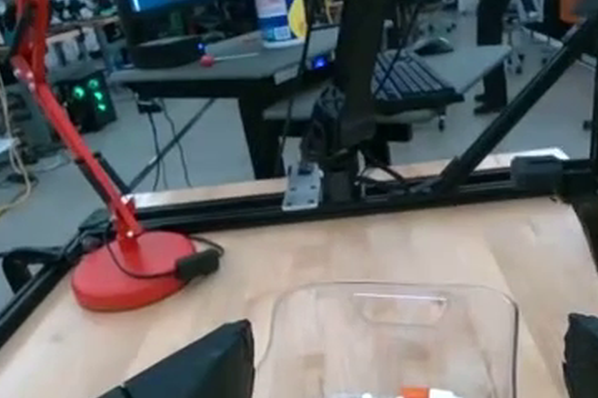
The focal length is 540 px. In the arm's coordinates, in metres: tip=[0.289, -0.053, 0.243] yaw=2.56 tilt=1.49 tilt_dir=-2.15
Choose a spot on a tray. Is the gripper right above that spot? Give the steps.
Tray: pixel (392, 367)
Going straight down, the gripper lands: below the image
Offset right in the image ≈ 0.001 m
Offset up in the image ≈ 0.282 m
Image right, in the arm's axes = (cos(yaw), sin(yaw)) = (cos(2.56), sin(2.56)) = (-0.836, 0.549)
Image up, in the arm's axes = (-sin(yaw), cos(yaw)) = (-0.549, -0.836)
Move = offset right * image right + offset up * image up = 0.001 * (-0.836, 0.549) + 0.282 * (-0.549, -0.836) = (-0.156, -0.235) m
New position = tip + move = (0.289, -0.053) + (-0.156, -0.235) = (0.133, -0.288) m
Distance to move = sqrt((-0.156)^2 + (-0.235)^2) = 0.282 m
Lined up (within 0.02 m)? 0.282 >= 0.02, so no
